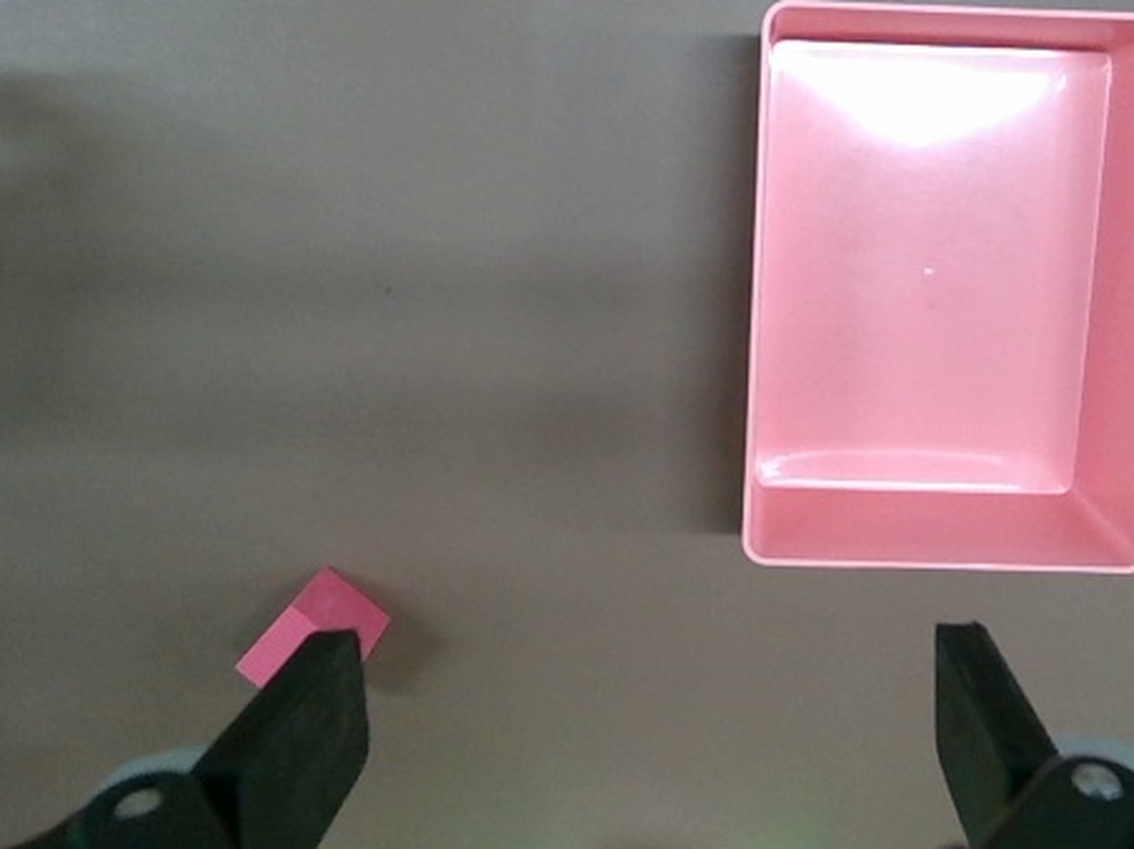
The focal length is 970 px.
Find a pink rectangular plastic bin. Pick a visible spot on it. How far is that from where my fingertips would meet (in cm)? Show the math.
Where the fingertips would meet: pixel (650, 639), depth ≈ 16.4 cm
Pink rectangular plastic bin: pixel (977, 169), depth ≈ 62.6 cm
Ahead = object depth − fingertip depth = 62.6 − 16.4 = 46.2 cm
Right of the fingertips ≈ 18.1 cm
Down from the fingertips ≈ -13.6 cm
Total distance = √(ahead² + right² + down²) = √(46.2² + 18.1² + (-13.6)²) = 51.4 cm
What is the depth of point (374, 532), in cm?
67.1
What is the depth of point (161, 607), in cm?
68.1
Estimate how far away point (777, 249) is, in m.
0.64
